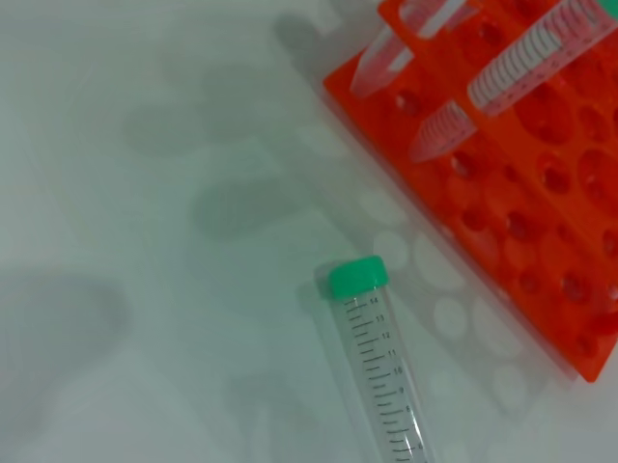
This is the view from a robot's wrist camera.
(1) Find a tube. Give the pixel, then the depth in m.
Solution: (379,367), 0.217 m
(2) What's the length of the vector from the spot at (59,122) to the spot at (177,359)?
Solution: 0.091 m.
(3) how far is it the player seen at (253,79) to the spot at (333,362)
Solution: Player not found.
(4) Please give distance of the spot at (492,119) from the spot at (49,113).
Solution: 0.155 m.
